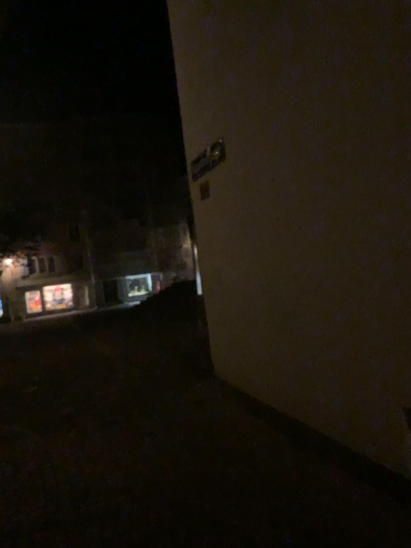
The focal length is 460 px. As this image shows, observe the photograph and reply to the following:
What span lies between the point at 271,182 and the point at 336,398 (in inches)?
63.2

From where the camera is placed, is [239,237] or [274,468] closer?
[274,468]

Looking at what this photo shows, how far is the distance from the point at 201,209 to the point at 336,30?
2.50 m

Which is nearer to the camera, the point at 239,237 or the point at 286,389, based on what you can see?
the point at 286,389

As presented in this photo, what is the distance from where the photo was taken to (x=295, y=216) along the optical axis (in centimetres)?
324

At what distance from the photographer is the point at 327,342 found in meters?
3.07

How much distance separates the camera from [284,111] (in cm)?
319

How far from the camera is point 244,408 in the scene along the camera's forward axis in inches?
171

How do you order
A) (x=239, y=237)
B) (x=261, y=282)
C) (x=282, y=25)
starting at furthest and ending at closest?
(x=239, y=237) > (x=261, y=282) > (x=282, y=25)

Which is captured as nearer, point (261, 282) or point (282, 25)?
point (282, 25)

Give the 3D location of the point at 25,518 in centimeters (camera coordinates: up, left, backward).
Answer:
(-162, 116, -299)

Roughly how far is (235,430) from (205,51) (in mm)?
3422

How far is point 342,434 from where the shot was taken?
3.01 meters

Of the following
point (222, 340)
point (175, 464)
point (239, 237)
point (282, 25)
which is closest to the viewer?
point (282, 25)

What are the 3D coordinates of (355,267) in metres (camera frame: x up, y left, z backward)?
(0.00, -0.89, -2.73)

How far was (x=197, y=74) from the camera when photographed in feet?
15.2

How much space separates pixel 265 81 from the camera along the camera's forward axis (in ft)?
11.1

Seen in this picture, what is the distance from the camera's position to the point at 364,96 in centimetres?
247

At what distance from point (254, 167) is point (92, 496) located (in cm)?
270

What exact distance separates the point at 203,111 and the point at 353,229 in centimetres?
245

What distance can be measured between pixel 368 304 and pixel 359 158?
0.82m

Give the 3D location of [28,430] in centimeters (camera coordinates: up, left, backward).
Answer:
(-164, 179, -468)

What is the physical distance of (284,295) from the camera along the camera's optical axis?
351 cm
